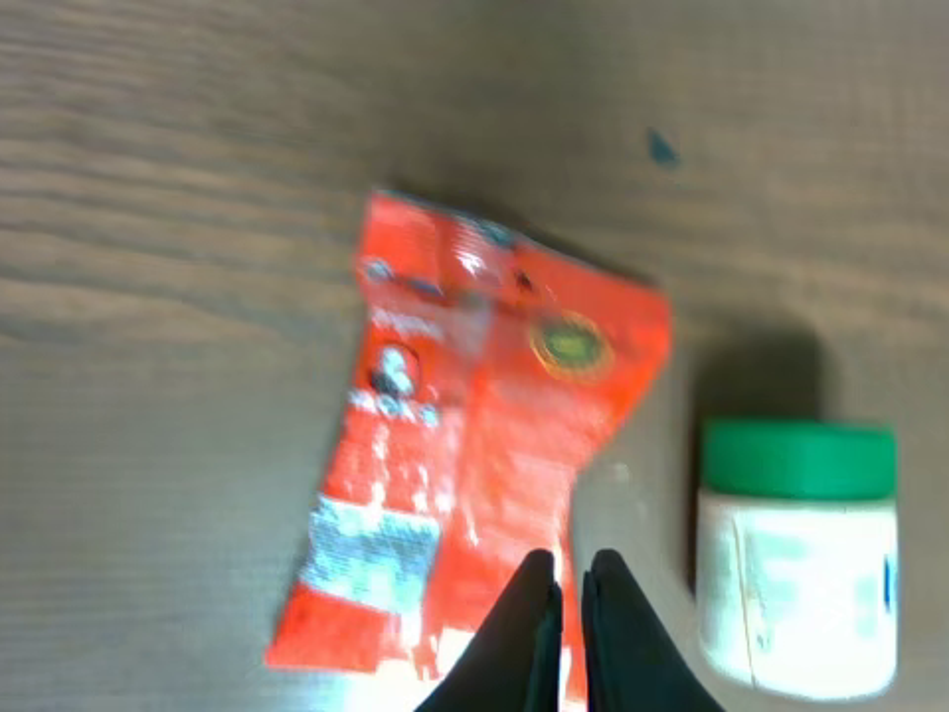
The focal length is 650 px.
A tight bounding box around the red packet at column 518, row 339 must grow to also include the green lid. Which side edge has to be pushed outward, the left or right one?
right
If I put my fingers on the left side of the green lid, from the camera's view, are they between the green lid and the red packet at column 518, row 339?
yes
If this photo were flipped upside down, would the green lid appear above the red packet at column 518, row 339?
yes
